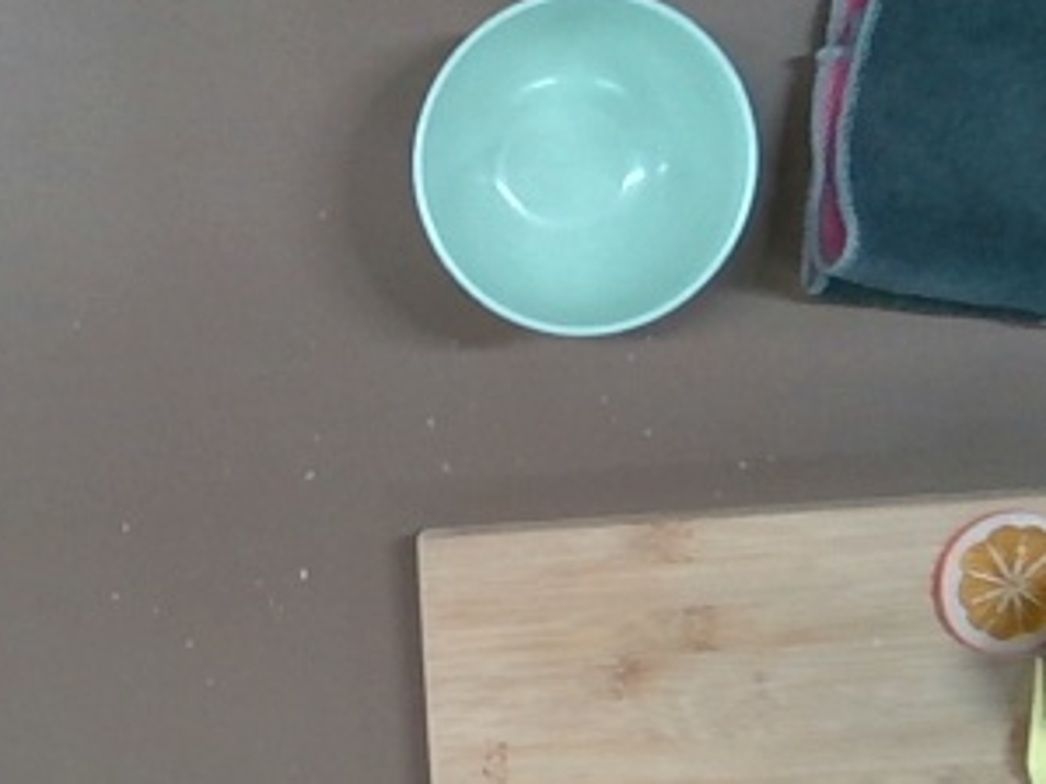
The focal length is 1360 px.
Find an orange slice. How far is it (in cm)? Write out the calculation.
Position in the image: (1009, 579)
Edge pixels: (1009, 512), (1009, 652)
Size in the image = 652 - 512 = 140 px
True size ≈ 5.7 cm
Depth = focal length × true size / size in the image = 1360 × 5.7 / 140 = 55.4 cm
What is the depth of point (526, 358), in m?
0.540
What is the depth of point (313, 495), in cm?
54.9
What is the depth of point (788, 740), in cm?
54.9
